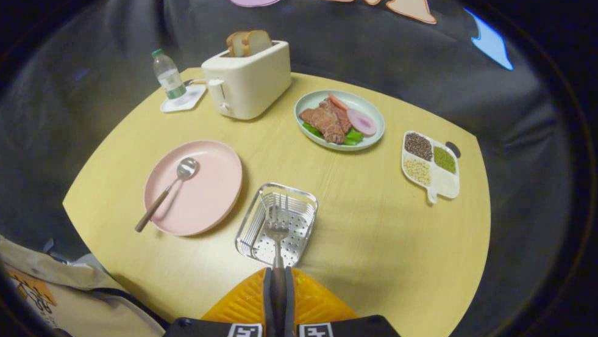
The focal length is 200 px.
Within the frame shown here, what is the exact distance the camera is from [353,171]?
14.42 inches

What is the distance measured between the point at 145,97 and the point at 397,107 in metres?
1.15

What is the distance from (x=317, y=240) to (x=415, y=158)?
275 millimetres

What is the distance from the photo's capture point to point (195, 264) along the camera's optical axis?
26.5cm

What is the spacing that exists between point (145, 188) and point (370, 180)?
1.435ft

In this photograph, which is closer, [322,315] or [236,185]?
[322,315]

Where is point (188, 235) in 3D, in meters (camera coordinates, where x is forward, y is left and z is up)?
(0.292, 0.194, -0.132)

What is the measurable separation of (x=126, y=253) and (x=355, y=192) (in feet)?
1.59

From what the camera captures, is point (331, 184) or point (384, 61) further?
point (384, 61)

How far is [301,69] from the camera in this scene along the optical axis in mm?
641

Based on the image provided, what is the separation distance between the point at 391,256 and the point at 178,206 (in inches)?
15.48

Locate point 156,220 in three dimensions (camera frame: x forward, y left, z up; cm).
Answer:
(28.5, 26.0, -10.1)

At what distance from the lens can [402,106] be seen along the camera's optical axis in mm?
502

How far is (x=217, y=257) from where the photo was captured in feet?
0.90

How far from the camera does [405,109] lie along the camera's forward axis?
49.3 cm

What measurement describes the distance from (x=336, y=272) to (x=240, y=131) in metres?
0.37

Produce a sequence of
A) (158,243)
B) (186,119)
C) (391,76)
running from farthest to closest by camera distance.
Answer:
(391,76)
(186,119)
(158,243)

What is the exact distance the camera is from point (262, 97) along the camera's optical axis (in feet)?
1.35

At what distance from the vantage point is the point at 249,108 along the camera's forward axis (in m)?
0.40

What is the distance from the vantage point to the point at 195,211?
313 mm

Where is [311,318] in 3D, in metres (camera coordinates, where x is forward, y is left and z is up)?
(0.067, -0.008, -0.078)

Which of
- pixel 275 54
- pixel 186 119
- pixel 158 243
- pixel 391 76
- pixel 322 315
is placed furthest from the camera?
pixel 391 76

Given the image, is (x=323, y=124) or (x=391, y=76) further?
(x=391, y=76)
